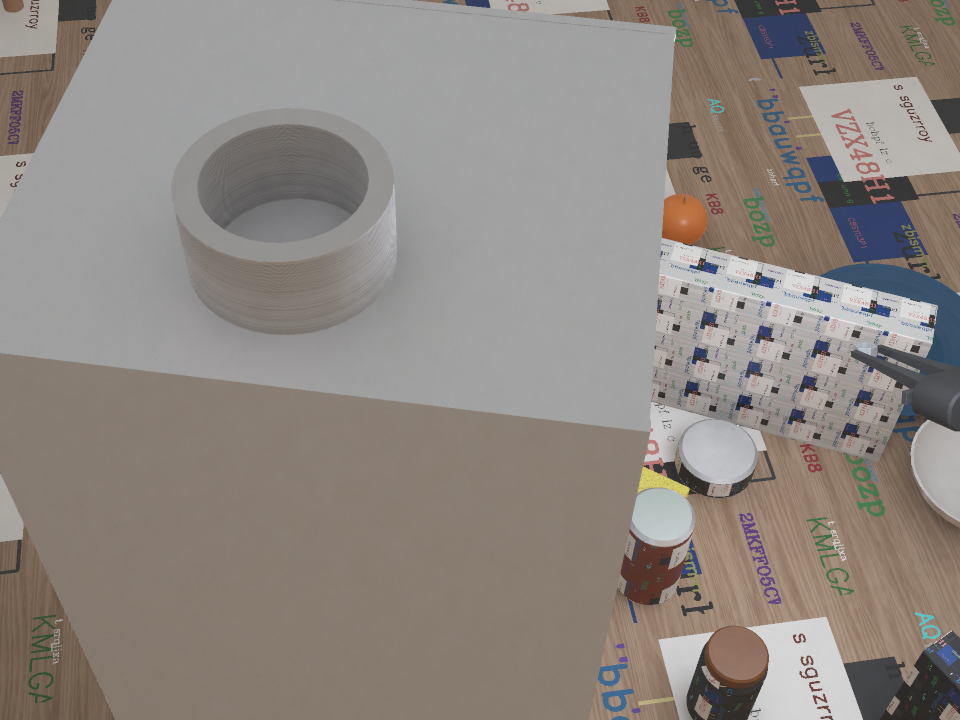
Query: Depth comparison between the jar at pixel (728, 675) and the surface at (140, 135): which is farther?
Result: jar at pixel (728, 675)
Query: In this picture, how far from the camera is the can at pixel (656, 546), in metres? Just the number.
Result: 1.23
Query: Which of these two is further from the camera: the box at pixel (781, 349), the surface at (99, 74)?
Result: box at pixel (781, 349)
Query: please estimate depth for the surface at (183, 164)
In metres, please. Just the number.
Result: 0.59
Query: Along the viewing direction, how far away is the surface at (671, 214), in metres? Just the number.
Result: 1.59
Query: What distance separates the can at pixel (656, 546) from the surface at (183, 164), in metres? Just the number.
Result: 0.75
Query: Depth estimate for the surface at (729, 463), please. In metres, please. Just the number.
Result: 1.39
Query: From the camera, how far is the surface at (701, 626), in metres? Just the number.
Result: 1.31
